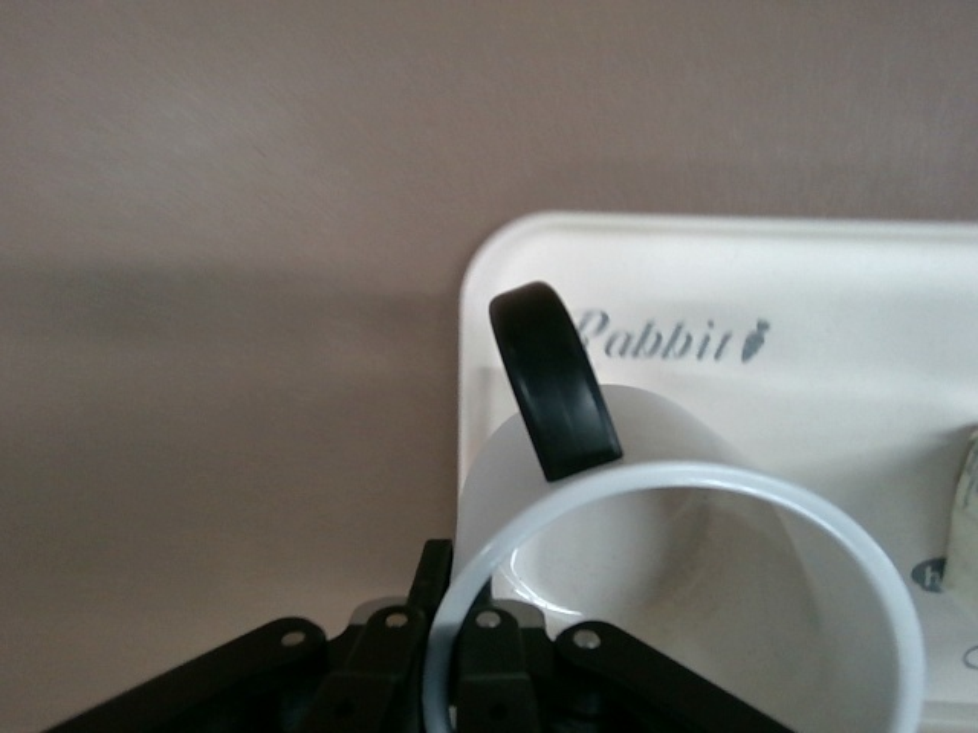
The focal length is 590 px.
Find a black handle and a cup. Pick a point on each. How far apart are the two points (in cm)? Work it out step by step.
Black handle: pixel (552, 384), depth ~ 10.4 cm
Cup: pixel (671, 527), depth ~ 18.3 cm
Gap across the image ~ 6.4 cm
Depth gap = 18.3 - 10.4 = 7.9 cm
Straight-line distance = sqrt(gap across the image**2 + depth gap**2) = sqrt(6.4**2 + 7.9**2) = 10.2 cm
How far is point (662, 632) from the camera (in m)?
0.180
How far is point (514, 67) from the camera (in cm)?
21.2
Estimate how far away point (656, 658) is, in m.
0.105
